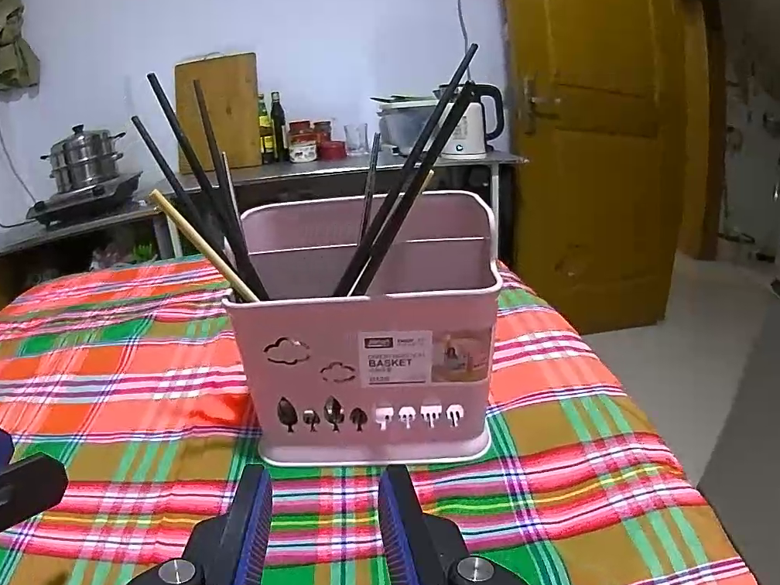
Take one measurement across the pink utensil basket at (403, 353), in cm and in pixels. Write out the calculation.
Actual size: about 13.4 cm
Edge pixels: (236, 335), (495, 324)
Size in pixels = sqrt((495 - 236)^2 + (335 - 324)^2) = 259 px
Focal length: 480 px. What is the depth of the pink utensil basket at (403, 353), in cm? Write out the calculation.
Distance = focal length * actual size / size in pixels = 480 * 13.4 / 259 = 24.8 cm
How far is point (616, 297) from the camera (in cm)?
163.6
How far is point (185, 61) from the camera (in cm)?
144.4
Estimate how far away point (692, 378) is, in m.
1.378
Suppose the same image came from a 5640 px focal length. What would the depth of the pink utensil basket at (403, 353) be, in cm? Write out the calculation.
Distance = focal length * actual size / size in pixels = 5640 * 13.4 / 259 = 291.8 cm
